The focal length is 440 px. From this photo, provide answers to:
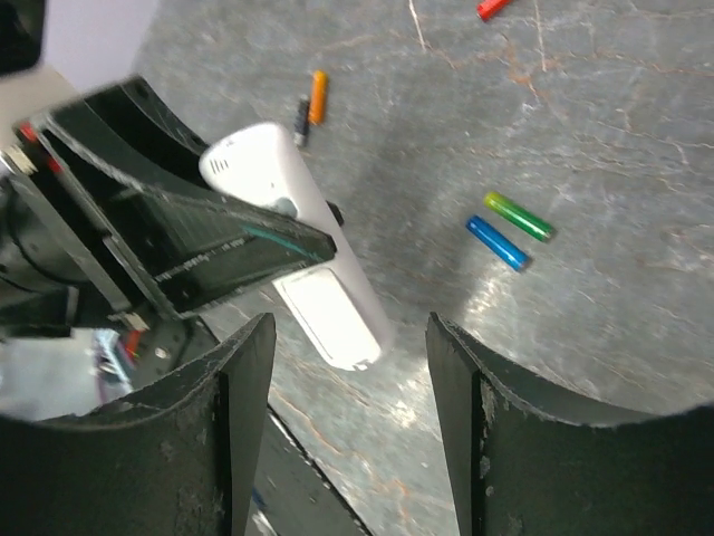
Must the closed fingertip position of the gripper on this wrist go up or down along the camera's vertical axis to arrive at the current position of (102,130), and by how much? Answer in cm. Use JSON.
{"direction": "up", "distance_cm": 7.3}

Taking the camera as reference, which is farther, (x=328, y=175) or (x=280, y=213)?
(x=328, y=175)

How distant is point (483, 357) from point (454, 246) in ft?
0.610

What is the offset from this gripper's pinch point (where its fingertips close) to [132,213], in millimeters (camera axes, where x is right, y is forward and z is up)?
(-94, 37, 42)

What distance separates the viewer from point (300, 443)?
1.083 ft

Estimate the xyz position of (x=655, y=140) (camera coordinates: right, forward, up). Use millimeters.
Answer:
(158, 227, 68)

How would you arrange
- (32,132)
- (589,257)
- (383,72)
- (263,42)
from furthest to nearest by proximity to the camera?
(263,42) → (383,72) → (589,257) → (32,132)

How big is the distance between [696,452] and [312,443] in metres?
0.312

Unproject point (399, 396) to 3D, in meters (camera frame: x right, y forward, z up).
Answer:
(0.030, 0.289, -0.085)

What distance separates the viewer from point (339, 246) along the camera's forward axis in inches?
8.34

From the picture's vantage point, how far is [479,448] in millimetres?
88

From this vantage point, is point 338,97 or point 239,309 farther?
point 239,309

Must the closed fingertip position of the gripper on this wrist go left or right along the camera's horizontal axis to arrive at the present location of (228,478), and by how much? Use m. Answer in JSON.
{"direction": "left", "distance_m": 0.025}

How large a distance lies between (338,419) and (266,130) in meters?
0.211

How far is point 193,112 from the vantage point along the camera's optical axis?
18.15 inches

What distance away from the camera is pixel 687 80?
222 millimetres

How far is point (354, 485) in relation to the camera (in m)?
0.299

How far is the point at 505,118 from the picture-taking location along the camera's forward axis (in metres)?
0.273

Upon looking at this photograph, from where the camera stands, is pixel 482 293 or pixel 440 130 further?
pixel 440 130

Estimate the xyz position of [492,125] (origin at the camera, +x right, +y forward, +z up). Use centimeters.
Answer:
(8.8, 27.7, 9.1)

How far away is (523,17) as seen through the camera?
0.275m

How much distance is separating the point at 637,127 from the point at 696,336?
0.367 feet

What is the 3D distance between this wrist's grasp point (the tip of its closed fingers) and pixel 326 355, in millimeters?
97

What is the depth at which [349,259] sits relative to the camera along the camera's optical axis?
21.7 cm

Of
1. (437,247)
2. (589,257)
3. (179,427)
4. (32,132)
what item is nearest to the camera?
(179,427)

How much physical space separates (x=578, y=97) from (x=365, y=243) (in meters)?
0.162

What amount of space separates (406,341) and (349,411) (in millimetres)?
67
